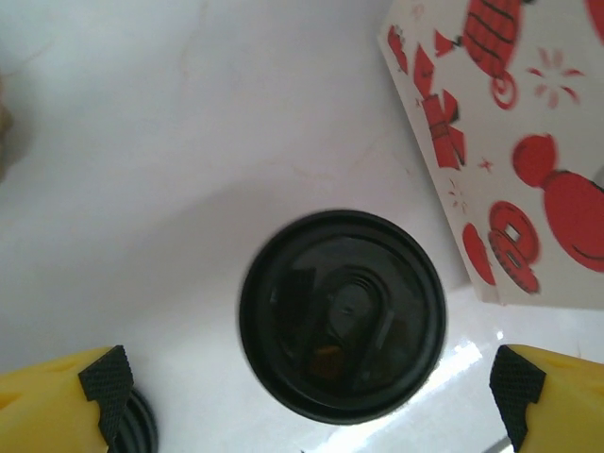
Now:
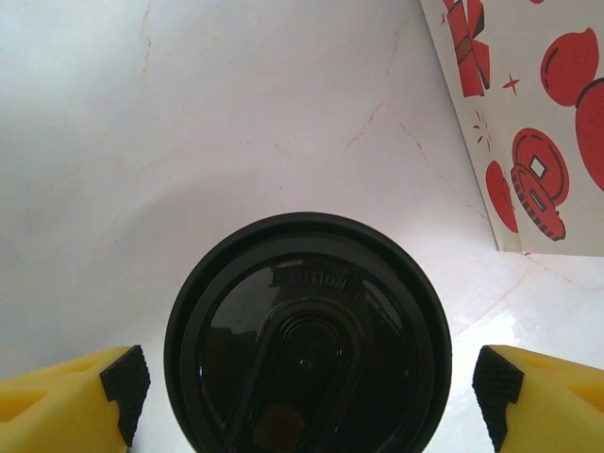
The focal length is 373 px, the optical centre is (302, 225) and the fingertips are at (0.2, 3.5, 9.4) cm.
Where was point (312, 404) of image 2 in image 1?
[354, 342]
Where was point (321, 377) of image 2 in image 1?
[360, 323]
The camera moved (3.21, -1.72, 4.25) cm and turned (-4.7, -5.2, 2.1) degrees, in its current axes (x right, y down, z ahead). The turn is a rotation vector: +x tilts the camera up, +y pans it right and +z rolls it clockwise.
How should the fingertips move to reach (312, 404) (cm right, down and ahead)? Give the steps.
Match in image 1: (354, 342)
Lens distortion: small
Without the rotation = (354, 342) rotated by (4.7, 5.2, -2.1) degrees = (391, 308)
Parallax in y = 308 - 404 = -96 px
Pixels from centre = 308 - 225 = 83 px
Depth = (focal length · move down - pixels from centre · move ahead) / parallax = (373 · (-1.72) - 83 · 4.25) / (-96) = (-641.56 - 352.75) / (-96) = -994.31 / (-96) = 10.4 cm
Right of the camera = (x - centre x) · depth / focal length = (312 - 302) · 10.4 / 373 = 0.3 cm
Down from the camera = (y - centre y) · depth / focal length = (404 - 225) · 10.4 / 373 = 5.0 cm
From the fingertips = (right, down, depth) - fingertips = (0.3, 5.0, 10.4) - (0.2, 3.5, 9.4) = (0.1, 1.5, 1.0) cm
Is that point where the fingertips would close? no
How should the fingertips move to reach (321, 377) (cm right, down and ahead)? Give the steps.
Match in image 1: (360, 323)
Lens distortion: small
Without the rotation = (360, 323) rotated by (4.7, 5.2, -2.1) degrees = (397, 290)
Parallax in y = 290 - 377 = -87 px
Pixels from centre = 290 - 225 = 65 px
Depth = (focal length · move down - pixels from centre · move ahead) / parallax = (373 · (-1.72) - 65 · 4.25) / (-87) = (-641.56 - 276.25) / (-87) = -917.81 / (-87) = 10.5 cm
Right of the camera = (x - centre x) · depth / focal length = (321 - 302) · 10.5 / 373 = 0.5 cm
Down from the camera = (y - centre y) · depth / focal length = (377 - 225) · 10.5 / 373 = 4.3 cm
From the fingertips = (right, down, depth) - fingertips = (0.5, 4.3, 10.5) - (0.2, 3.5, 9.4) = (0.3, 0.8, 1.1) cm
Is that point where the fingertips would close? maybe
